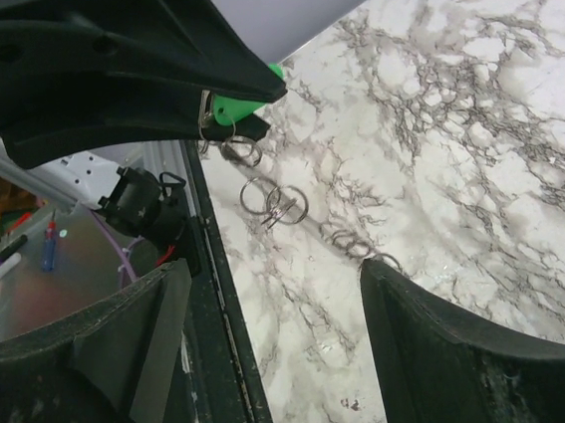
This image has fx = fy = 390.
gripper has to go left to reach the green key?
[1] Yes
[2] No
1
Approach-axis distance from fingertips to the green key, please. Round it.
3 inches
